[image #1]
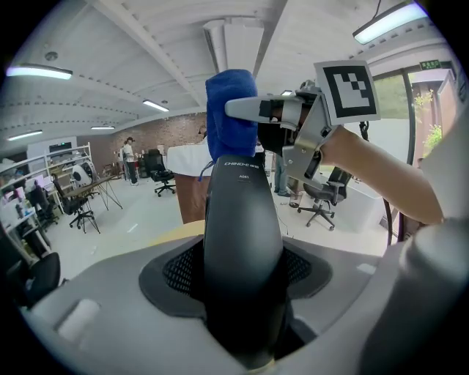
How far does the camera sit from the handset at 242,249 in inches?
The depth of the handset at 242,249 is 3.0 in.
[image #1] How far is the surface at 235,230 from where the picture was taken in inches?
The surface at 235,230 lies at roughly 3.4 in from the camera.
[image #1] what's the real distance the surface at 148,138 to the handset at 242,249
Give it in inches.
Straight-line distance, the surface at 148,138 to the handset at 242,249: 202.3 in.
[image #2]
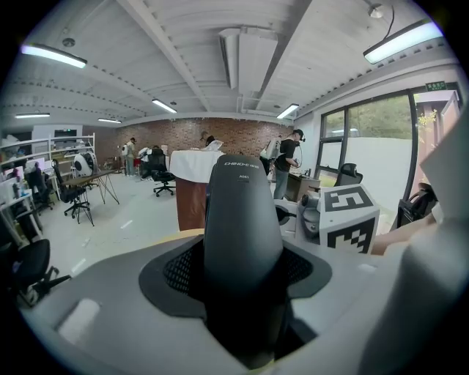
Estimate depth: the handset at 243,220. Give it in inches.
The picture puts the handset at 243,220 at a depth of 3.5 in.
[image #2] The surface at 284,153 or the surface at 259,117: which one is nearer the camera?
Out of the surface at 284,153 and the surface at 259,117, closest to the camera is the surface at 284,153.
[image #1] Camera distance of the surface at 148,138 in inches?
The surface at 148,138 appears at a camera distance of 136.5 in.
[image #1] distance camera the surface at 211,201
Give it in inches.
By my estimate, the surface at 211,201 is 3.9 in from the camera.
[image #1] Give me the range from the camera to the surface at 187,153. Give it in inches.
The z-distance from the camera to the surface at 187,153 is 28.4 in.
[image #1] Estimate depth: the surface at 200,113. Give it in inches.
Along the camera's viewing axis, the surface at 200,113 is 137.5 in out.
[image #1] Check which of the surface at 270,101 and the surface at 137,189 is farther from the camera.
Comparing how far the surface at 270,101 and the surface at 137,189 are from the camera, the farther is the surface at 137,189.
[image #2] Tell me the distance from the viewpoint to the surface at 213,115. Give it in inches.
The estimated depth of the surface at 213,115 from the camera is 141.9 in.
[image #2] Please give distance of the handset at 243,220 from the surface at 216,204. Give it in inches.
Between the handset at 243,220 and the surface at 216,204, the distance is 1.1 in.
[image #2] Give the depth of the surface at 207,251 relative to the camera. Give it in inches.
Along the camera's viewing axis, the surface at 207,251 is 3.0 in out.
